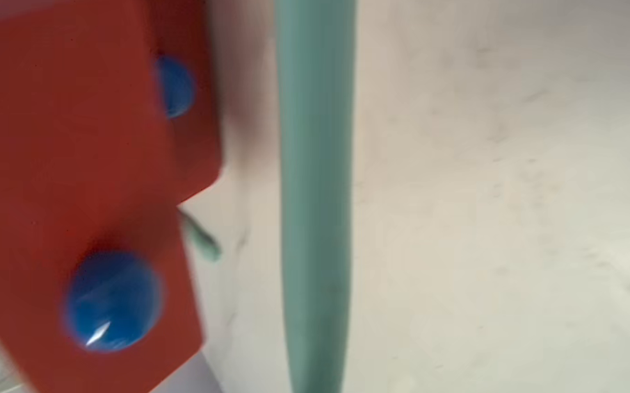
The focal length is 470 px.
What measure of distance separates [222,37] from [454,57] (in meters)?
0.147

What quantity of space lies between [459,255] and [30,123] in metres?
0.151

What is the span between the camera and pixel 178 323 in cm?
22.0

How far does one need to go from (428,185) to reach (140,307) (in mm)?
111

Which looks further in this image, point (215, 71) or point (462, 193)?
point (215, 71)

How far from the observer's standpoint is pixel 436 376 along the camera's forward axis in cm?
23.9

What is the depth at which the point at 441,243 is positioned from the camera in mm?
192

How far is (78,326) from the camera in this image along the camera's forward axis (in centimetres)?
15.4

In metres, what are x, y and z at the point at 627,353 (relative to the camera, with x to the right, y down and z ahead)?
(0.097, 0.045, 0.149)

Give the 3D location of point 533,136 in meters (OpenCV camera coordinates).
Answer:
(0.065, -0.017, 0.139)

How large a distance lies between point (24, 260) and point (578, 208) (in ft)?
0.547

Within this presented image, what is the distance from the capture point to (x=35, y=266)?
147mm

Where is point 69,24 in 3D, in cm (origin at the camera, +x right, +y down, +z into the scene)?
(-6.1, -4.0, 11.4)

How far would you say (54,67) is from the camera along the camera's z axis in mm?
117

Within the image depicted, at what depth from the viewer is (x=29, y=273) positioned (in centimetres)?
14.7

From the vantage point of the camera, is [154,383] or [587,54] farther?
[154,383]

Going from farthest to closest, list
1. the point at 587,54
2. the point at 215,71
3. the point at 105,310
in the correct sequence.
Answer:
the point at 215,71
the point at 105,310
the point at 587,54

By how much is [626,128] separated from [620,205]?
2.1 cm

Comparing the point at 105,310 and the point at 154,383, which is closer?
the point at 105,310

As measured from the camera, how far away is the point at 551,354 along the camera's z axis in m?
0.173

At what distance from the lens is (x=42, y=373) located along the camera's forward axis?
0.579 feet

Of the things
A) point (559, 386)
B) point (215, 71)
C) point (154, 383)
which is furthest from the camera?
point (215, 71)

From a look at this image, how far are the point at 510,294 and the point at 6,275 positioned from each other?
0.551 ft
